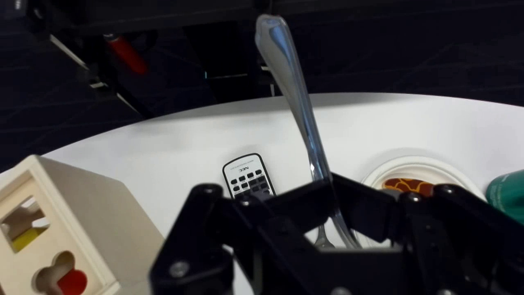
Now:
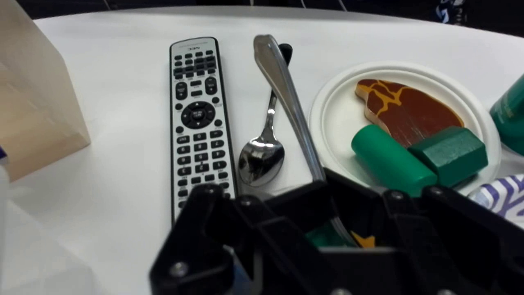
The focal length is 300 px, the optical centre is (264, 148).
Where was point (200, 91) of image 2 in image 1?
hidden
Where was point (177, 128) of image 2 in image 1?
hidden
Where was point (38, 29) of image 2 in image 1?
[107, 179]
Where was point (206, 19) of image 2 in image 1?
[238, 118]
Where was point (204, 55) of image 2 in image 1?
[255, 175]
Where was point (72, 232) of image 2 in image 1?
out of view
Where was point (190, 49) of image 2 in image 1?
[241, 170]
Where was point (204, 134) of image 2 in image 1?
hidden
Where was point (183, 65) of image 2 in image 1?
[241, 189]
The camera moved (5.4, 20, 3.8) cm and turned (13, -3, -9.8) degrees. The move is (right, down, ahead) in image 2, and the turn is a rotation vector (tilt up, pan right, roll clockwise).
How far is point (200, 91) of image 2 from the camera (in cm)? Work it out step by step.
Match in image 1: hidden, so can't triangulate
Depth by eye ≈ 26.8 cm
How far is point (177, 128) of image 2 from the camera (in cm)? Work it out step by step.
Match in image 1: hidden, so can't triangulate
Depth by eye ≈ 24.9 cm
